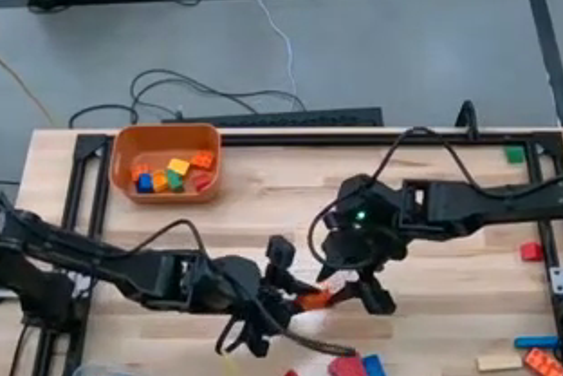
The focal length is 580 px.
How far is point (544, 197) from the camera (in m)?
0.698
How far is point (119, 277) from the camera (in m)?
0.731
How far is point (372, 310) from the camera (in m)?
0.814
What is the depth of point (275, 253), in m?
0.826
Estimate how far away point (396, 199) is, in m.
0.778
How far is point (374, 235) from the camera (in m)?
0.833
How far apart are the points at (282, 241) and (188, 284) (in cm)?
14.9
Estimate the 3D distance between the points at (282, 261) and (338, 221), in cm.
12.5
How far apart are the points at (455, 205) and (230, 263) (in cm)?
30.1
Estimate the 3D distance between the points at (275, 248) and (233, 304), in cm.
9.8
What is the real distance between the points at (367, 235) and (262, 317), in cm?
19.2
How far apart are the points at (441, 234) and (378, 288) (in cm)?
13.4
